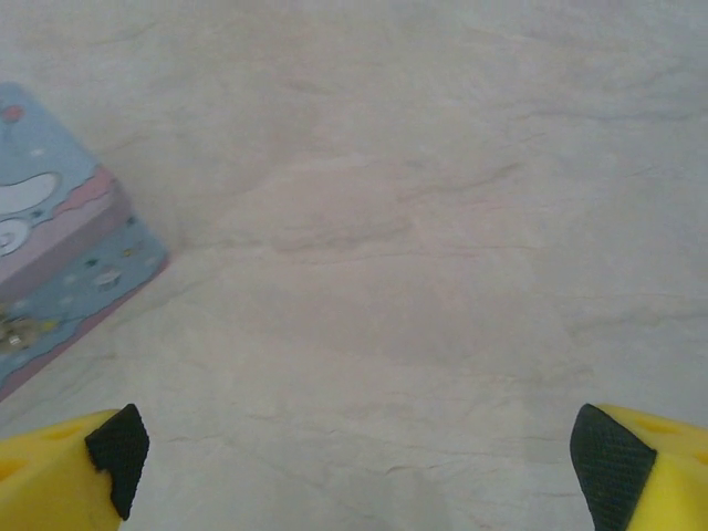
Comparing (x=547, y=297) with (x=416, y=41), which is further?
(x=416, y=41)

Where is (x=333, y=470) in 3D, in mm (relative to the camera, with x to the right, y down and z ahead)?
(-8, 106, 224)

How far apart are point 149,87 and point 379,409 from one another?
1.045ft

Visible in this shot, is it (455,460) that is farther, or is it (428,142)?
(428,142)

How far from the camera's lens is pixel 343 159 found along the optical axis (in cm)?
32.1

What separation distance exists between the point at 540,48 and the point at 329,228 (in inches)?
10.11

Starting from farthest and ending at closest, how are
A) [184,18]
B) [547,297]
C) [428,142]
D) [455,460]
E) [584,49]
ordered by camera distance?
[184,18] > [584,49] > [428,142] > [547,297] > [455,460]

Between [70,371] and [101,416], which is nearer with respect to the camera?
[101,416]

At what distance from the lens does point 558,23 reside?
0.389 meters

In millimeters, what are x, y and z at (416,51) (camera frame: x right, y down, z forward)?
(59, -187, 376)

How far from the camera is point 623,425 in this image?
78 mm

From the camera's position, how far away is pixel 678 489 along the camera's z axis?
64 mm

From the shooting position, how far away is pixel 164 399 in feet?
0.798

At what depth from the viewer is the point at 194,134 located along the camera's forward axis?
336 mm

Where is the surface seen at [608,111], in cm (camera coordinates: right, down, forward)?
(20.5, -12.3, 33.9)

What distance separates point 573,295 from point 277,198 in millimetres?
204

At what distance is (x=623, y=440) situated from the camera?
0.076 metres

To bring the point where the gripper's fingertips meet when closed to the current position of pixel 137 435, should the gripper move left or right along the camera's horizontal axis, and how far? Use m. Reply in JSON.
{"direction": "left", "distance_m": 0.047}

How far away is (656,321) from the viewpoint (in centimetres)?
25.8

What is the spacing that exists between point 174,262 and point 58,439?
219 mm

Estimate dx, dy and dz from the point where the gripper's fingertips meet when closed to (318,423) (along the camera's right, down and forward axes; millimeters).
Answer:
(-18, 50, 143)

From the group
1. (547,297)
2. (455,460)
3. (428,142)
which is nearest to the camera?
(455,460)

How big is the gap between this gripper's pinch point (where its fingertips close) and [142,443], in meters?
0.047

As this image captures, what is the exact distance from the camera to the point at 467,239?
28.7cm

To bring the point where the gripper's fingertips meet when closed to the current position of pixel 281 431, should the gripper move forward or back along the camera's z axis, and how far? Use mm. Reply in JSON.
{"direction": "forward", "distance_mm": 141}

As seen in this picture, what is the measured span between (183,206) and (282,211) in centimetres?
7.1

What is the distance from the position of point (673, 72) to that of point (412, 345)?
0.327m
